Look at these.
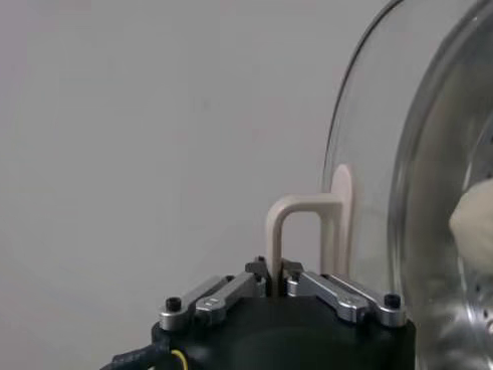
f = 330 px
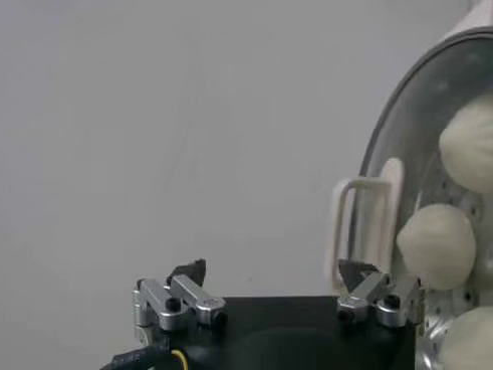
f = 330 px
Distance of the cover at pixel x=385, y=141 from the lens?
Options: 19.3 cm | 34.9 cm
34.9 cm
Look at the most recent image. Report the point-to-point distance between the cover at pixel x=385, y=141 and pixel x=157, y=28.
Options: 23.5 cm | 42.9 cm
42.9 cm
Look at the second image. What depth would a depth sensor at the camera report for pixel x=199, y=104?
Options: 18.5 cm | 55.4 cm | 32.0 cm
55.4 cm
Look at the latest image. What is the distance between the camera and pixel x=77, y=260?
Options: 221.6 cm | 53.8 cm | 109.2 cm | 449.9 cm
53.8 cm
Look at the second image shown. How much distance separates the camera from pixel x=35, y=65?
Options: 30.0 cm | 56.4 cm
56.4 cm
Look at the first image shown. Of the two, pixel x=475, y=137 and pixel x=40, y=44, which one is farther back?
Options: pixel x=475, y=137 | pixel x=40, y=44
pixel x=40, y=44
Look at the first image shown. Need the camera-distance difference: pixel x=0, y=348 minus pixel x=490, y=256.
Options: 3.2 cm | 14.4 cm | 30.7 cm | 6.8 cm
30.7 cm
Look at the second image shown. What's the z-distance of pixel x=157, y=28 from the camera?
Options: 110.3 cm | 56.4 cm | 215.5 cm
56.4 cm
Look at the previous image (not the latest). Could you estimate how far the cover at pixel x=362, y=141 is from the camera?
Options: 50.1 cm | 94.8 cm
50.1 cm
